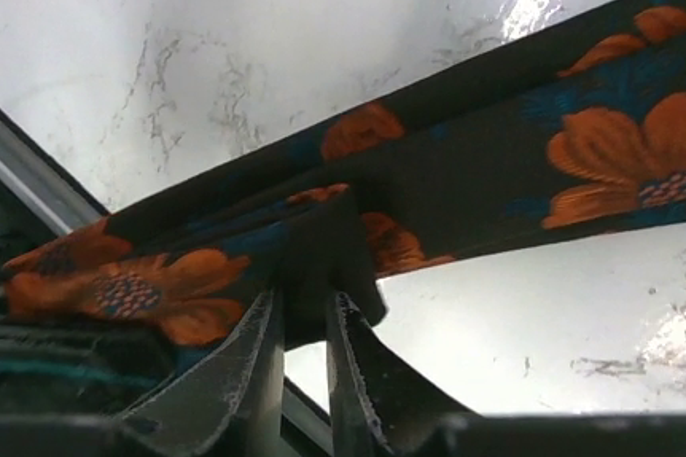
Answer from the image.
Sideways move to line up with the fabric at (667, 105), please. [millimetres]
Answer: right: 72 mm
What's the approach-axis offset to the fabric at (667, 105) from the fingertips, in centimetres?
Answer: approx. 1.5 cm
